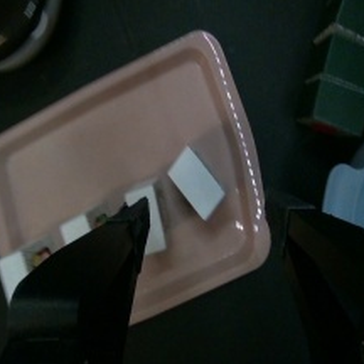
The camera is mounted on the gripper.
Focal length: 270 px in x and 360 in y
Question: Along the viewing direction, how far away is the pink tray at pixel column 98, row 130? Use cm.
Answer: 25.1 centimeters.

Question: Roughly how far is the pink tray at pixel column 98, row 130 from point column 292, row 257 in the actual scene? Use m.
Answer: 0.195 meters.

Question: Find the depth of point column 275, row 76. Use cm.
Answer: 23.0 centimeters.

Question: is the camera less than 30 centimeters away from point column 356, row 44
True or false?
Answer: True.

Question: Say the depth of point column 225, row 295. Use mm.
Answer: 241 millimeters.

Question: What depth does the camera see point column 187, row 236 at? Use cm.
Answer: 24.3 centimeters.

